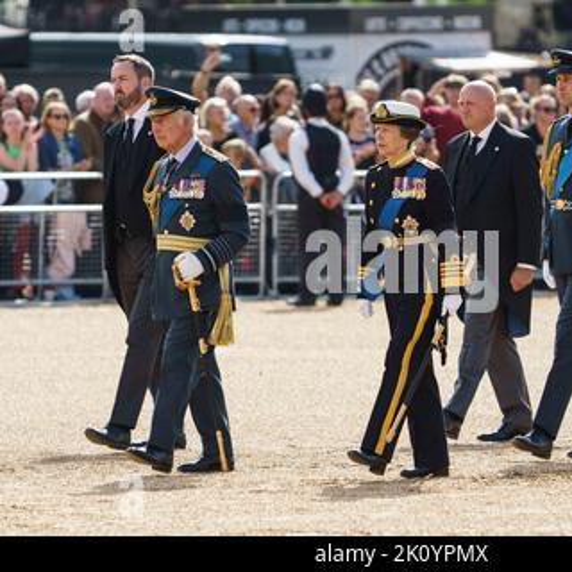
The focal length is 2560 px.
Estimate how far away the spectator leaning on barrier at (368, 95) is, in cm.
2439.1
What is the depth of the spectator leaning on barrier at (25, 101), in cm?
2264.1
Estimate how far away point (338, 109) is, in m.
22.547
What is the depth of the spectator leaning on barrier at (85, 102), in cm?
2307.8
